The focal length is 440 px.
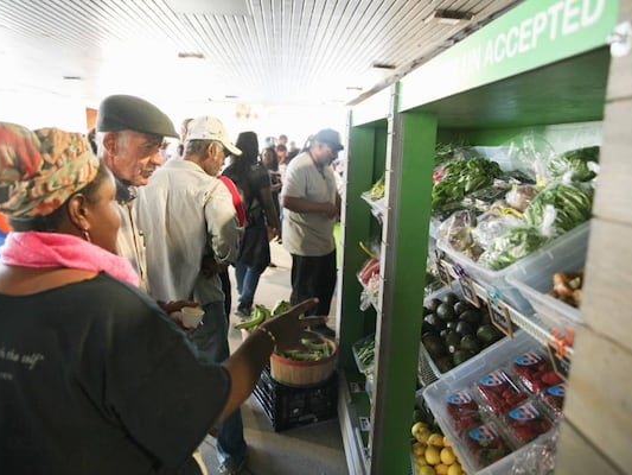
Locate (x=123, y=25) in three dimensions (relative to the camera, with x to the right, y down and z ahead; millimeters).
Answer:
(-1432, -1580, 3305)

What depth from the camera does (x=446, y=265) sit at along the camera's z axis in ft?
5.16

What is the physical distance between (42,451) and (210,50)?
4.07m

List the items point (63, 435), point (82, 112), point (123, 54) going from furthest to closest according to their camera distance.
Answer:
point (82, 112) > point (123, 54) > point (63, 435)

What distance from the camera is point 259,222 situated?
4224mm

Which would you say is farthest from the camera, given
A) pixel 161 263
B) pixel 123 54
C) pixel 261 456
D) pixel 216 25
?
pixel 123 54

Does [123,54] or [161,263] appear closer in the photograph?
[161,263]

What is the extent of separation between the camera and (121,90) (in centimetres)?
855

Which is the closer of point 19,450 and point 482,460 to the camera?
point 19,450

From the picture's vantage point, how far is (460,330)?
6.33 ft

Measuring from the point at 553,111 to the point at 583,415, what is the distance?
3.76 ft

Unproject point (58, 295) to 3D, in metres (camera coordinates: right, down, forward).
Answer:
(-0.50, 0.11, 0.86)

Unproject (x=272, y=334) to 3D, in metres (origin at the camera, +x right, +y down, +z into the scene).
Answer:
(-0.13, 0.28, 1.30)

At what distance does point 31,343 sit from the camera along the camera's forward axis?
85cm

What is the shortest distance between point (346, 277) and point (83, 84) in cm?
684

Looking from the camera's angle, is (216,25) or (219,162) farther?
(216,25)

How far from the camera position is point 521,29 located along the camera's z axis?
0.80 m

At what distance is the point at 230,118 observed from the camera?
1369 cm

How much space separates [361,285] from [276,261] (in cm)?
392

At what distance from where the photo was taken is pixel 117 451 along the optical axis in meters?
0.92

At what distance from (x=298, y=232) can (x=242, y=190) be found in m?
0.71

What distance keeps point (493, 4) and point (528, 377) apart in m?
2.20

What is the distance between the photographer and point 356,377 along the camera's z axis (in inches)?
122
